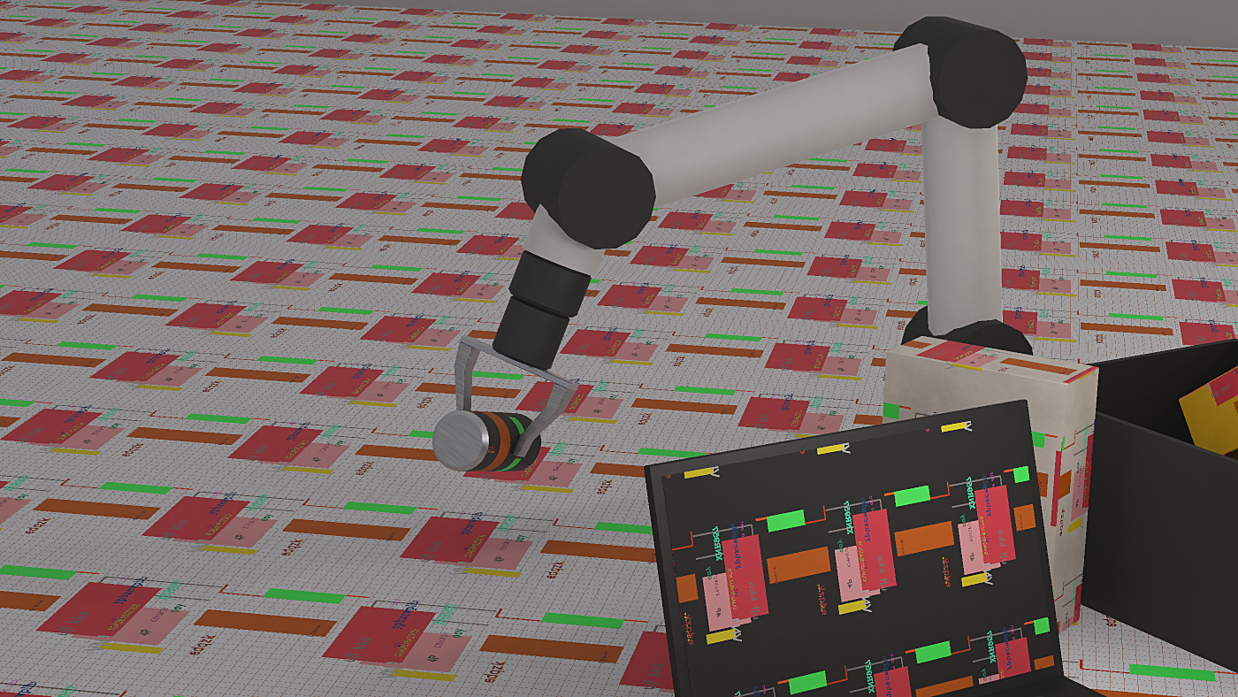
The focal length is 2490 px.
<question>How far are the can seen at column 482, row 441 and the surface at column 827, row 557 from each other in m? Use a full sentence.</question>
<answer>The Euclidean distance from the can seen at column 482, row 441 to the surface at column 827, row 557 measures 0.42 metres.</answer>
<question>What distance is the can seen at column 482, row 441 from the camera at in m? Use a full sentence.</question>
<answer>Measured from the camera, the can seen at column 482, row 441 is 2.14 metres away.</answer>
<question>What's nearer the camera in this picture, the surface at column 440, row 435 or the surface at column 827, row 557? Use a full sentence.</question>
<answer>In the depth comparison of the surface at column 440, row 435 and the surface at column 827, row 557, the closer one is the surface at column 827, row 557.</answer>
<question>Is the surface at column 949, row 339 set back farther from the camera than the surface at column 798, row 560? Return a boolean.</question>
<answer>True</answer>
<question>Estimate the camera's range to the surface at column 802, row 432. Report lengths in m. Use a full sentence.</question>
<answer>Along the camera's viewing axis, the surface at column 802, row 432 is 2.60 metres out.</answer>
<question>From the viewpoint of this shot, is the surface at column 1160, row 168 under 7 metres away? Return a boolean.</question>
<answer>True</answer>
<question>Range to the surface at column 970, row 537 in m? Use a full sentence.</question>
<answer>The photo places the surface at column 970, row 537 at a depth of 1.90 metres.</answer>
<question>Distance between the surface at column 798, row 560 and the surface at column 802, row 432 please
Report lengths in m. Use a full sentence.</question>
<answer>The real-world distance between the surface at column 798, row 560 and the surface at column 802, row 432 is approximately 0.79 metres.</answer>
